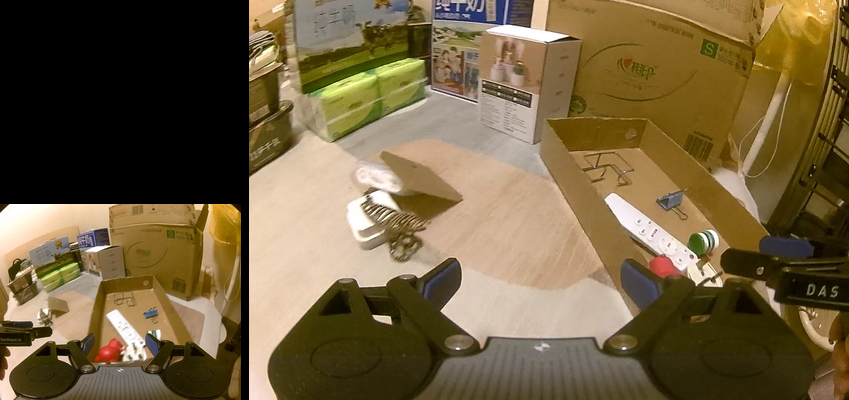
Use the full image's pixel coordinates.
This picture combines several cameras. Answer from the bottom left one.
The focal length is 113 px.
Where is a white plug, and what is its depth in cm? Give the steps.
Location: (134, 353)
Opposite edges: (123, 352), (146, 351)
Size in pixels = √((146 - 123)² + (352 - 351)²) = 23 px
Actual size ≈ 4.8 cm
Distance from the camera = focal length · actual size / size in pixels = 113 · 4.8 / 23 = 23.6 cm
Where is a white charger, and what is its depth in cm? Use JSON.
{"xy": [44, 316], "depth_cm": 35.0}
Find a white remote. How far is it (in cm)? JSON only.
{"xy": [125, 326], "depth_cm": 30.0}
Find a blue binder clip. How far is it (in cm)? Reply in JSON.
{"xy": [150, 314], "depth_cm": 33.1}
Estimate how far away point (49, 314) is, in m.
0.38
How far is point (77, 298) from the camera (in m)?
0.48
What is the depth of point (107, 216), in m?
1.05
